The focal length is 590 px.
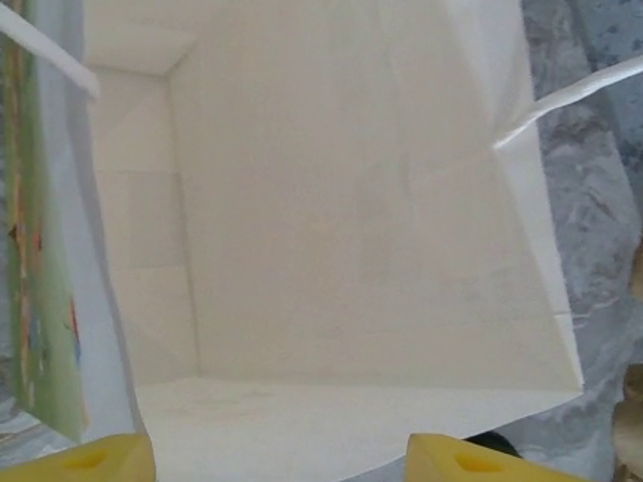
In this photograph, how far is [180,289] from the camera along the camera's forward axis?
355mm

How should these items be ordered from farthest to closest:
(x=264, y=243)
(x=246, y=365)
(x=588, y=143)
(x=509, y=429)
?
(x=588, y=143)
(x=509, y=429)
(x=246, y=365)
(x=264, y=243)

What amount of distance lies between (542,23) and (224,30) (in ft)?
1.394

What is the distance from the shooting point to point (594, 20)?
2.304 ft

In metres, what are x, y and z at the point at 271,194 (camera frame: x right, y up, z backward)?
(-0.025, 0.023, -0.290)

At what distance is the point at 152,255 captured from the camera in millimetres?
350

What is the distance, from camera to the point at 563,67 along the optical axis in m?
0.618

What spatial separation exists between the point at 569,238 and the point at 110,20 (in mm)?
453

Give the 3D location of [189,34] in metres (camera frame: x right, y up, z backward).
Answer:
(-0.075, 0.117, -0.328)

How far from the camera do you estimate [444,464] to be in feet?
0.258

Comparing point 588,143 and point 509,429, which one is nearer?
point 509,429

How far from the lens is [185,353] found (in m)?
0.349

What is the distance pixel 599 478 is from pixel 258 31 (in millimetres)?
487

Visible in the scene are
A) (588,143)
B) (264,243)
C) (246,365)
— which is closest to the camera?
(264,243)

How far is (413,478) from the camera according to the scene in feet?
0.294

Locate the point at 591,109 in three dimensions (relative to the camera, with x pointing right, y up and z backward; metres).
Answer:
(0.279, 0.137, -0.630)

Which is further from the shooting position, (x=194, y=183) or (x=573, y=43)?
(x=573, y=43)

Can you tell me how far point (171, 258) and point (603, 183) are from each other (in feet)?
1.524

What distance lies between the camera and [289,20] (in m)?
0.266

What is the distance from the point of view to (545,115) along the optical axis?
1.927 ft

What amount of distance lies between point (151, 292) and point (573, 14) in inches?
22.01

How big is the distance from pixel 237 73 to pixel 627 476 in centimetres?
26.3

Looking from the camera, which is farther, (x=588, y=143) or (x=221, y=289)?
(x=588, y=143)
